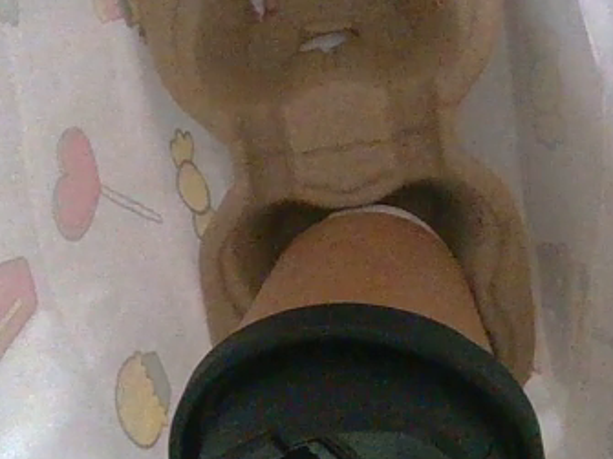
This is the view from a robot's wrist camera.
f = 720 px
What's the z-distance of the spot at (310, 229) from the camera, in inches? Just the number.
8.9
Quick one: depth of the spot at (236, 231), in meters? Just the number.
0.237
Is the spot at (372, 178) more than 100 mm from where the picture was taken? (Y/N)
Y
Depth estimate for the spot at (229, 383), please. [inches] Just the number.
6.0
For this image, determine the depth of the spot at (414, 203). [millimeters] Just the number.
237
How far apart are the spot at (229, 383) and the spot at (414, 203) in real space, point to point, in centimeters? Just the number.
10.8
